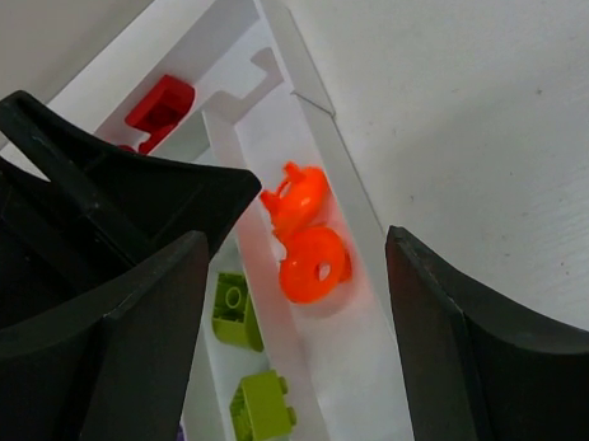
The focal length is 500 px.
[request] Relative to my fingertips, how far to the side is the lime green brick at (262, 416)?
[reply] left: 2.0 cm
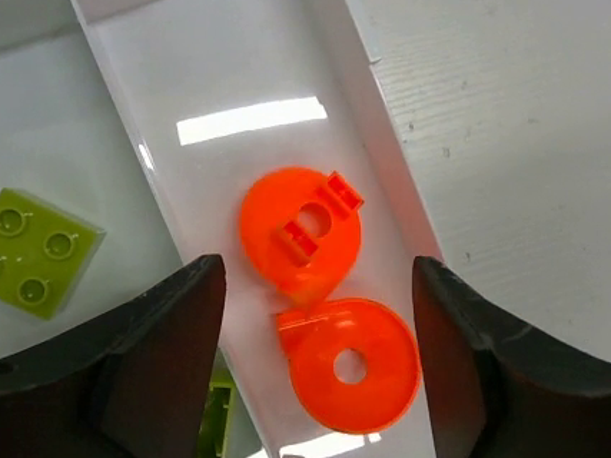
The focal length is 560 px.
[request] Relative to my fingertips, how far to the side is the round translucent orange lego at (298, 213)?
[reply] left: 1.2 cm
